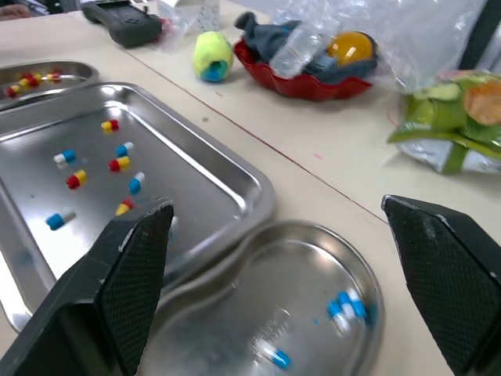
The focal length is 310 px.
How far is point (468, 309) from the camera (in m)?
0.07
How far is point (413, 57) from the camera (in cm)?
37.2
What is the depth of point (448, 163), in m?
0.32
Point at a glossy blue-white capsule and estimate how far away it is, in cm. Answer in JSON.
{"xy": [56, 221], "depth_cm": 25.5}
